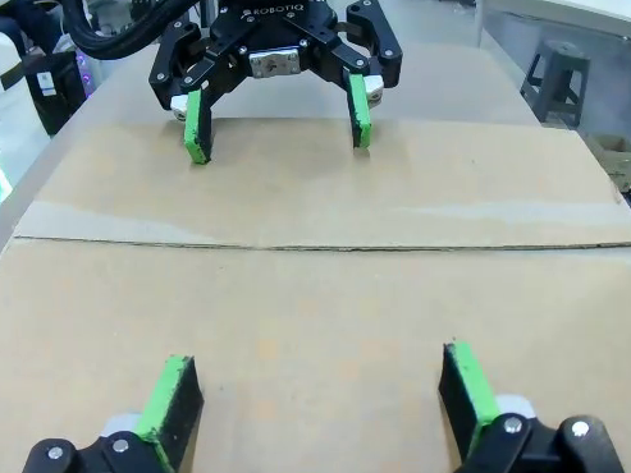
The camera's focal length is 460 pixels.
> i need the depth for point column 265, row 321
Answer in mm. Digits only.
162
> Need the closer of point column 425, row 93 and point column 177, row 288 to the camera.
point column 177, row 288
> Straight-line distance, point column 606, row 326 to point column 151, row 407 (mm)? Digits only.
164
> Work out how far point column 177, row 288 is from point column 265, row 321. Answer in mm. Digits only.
38
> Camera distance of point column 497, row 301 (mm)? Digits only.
168
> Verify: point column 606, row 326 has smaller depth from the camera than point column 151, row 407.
No.
